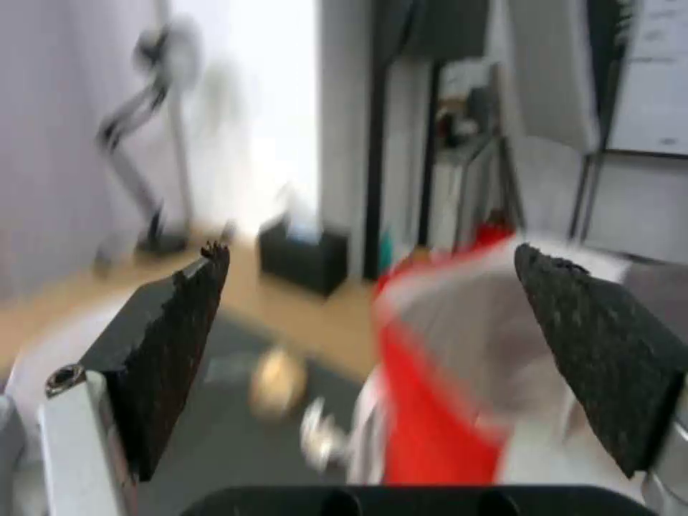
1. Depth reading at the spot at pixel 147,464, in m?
about 0.080 m
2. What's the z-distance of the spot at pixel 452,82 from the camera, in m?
about 2.277 m
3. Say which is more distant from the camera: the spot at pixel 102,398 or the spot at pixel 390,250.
the spot at pixel 390,250
